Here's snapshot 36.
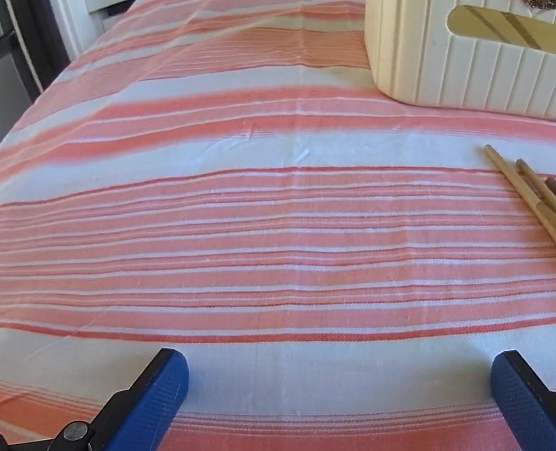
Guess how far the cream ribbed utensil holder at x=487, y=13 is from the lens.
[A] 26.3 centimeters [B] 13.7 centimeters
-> [B]
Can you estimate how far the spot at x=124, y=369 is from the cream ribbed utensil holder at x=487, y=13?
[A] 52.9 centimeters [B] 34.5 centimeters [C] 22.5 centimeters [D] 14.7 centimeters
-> [C]
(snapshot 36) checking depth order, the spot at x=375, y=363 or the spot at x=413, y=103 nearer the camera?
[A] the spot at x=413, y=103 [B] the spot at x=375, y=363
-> [B]
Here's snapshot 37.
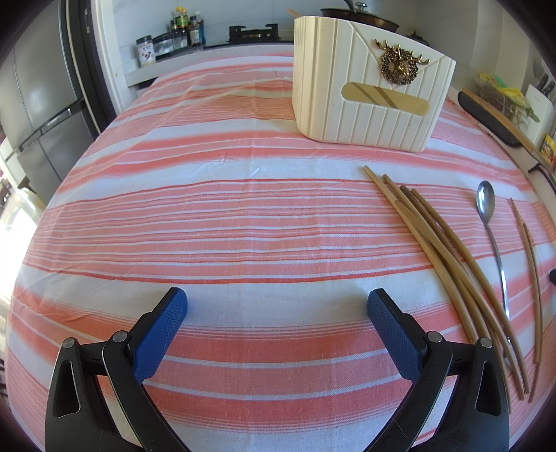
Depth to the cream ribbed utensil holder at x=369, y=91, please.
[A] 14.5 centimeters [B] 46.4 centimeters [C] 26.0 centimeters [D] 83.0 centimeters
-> [A]
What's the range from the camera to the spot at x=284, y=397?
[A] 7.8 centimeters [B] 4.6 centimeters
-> [A]
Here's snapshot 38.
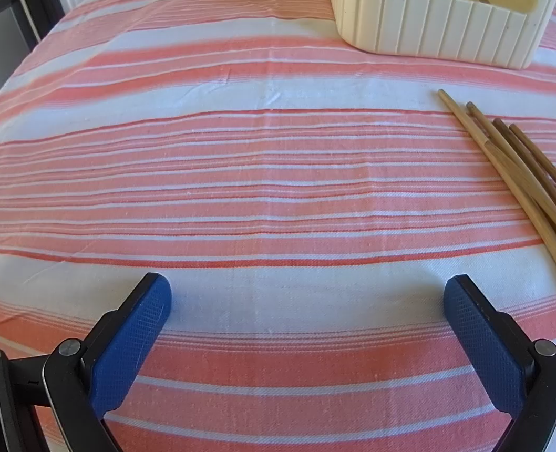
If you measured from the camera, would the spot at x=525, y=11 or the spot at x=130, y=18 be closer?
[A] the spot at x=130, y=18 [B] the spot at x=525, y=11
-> [B]
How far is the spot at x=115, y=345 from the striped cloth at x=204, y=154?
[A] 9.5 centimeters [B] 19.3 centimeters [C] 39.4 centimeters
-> [A]
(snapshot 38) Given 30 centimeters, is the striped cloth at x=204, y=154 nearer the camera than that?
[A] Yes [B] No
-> [A]
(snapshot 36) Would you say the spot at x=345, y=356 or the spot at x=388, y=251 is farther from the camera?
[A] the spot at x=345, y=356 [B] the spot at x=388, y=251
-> [B]
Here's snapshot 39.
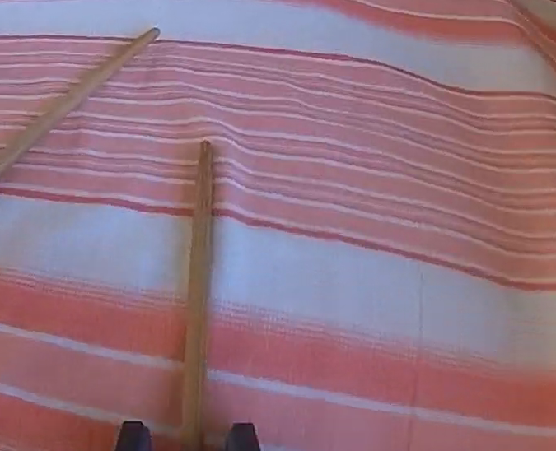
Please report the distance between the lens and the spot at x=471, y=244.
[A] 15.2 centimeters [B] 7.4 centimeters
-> [A]
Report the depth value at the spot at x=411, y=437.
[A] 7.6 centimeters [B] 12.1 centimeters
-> [B]
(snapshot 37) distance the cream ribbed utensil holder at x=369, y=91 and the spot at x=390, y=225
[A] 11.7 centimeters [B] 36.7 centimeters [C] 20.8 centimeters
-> [A]
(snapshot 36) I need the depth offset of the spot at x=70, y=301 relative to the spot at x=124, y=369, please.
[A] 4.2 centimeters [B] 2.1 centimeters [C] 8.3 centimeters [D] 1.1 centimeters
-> [B]
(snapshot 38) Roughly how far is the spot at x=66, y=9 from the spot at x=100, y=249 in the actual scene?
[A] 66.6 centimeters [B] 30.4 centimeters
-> [A]
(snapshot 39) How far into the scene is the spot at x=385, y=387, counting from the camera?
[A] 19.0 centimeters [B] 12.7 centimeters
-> [B]
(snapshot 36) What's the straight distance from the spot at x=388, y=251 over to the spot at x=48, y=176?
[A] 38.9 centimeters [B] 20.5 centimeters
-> [B]
